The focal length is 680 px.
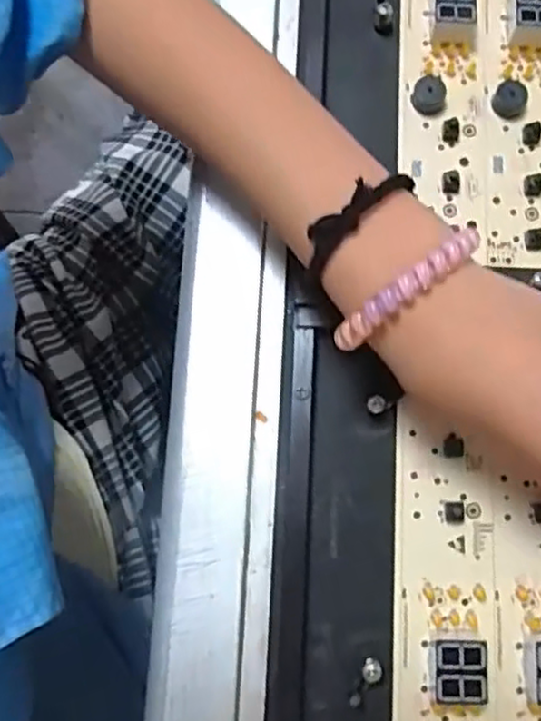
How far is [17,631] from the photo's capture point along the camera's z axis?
0.922 feet

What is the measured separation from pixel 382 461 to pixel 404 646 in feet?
0.258

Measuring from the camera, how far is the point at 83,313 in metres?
0.539

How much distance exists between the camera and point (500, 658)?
0.288 metres

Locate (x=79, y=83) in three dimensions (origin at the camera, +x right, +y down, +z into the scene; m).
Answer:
(-0.327, -0.494, 1.233)

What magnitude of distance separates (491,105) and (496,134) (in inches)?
0.63

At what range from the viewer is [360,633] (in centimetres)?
29.5

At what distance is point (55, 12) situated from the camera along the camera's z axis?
26.9cm

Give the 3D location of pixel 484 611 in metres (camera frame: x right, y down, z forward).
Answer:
(0.095, 0.109, 0.291)

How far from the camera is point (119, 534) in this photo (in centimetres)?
48.0

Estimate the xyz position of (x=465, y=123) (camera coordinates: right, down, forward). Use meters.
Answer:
(0.101, -0.121, 0.331)

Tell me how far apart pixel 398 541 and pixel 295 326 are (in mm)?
107

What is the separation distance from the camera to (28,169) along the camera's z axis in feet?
4.066

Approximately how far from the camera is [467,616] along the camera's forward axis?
0.291 meters

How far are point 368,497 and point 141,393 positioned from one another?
297 mm

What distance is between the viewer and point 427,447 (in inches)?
12.06
